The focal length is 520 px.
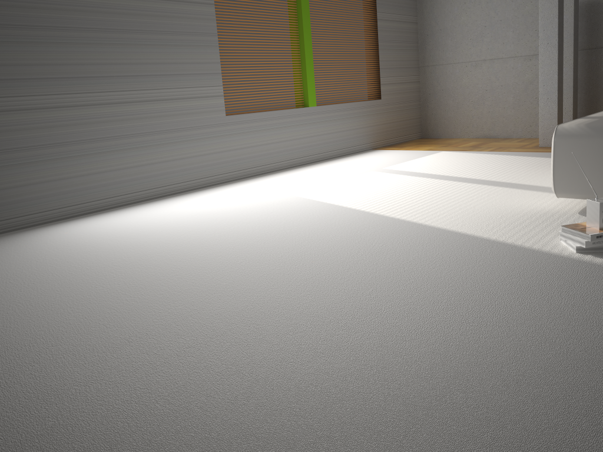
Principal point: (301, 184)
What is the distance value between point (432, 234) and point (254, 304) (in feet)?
4.01

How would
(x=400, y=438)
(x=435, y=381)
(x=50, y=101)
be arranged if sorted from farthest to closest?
(x=50, y=101), (x=435, y=381), (x=400, y=438)

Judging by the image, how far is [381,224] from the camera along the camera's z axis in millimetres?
3174

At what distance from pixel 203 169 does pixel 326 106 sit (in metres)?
2.00

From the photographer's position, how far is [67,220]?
401cm

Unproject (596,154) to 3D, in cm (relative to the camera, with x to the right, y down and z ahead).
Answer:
(167, -17, 294)

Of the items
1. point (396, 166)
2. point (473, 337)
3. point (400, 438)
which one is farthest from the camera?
point (396, 166)

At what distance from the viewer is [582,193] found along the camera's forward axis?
3.02m

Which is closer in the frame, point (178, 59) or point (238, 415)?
point (238, 415)

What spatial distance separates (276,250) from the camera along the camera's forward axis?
9.23 feet

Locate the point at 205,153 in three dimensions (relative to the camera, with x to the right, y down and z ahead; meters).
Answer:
(-0.93, -0.29, 5.04)

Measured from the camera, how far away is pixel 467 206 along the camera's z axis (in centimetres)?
345

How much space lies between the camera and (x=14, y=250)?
3248 millimetres

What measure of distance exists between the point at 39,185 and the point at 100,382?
275 cm

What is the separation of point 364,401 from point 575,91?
6088mm

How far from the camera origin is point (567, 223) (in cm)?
289

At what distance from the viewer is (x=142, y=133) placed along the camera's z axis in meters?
4.52

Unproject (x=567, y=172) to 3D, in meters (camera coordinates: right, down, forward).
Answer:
(1.56, -0.07, 3.06)

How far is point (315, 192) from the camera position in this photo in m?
4.36

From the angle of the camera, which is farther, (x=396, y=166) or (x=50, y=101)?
(x=396, y=166)

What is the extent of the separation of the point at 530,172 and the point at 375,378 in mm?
3571

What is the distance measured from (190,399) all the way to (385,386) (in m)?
0.55

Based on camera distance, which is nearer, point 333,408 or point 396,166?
point 333,408
